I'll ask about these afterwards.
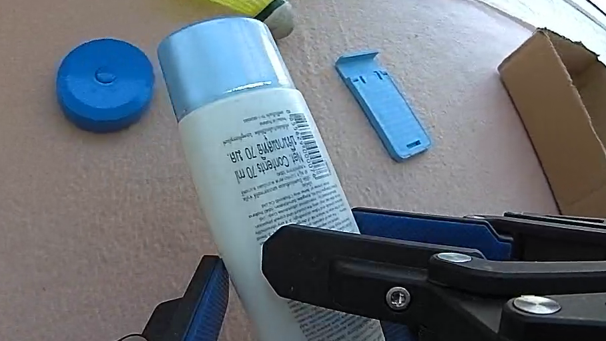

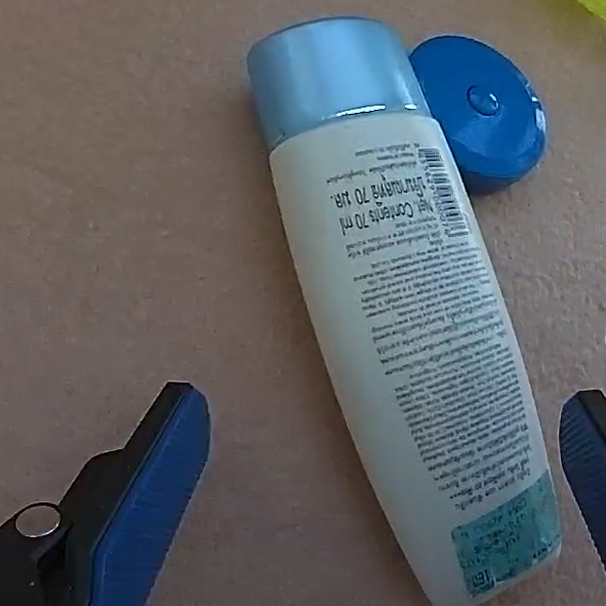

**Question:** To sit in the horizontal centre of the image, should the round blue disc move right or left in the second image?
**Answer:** left

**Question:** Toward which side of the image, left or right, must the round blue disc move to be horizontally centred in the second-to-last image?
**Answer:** right

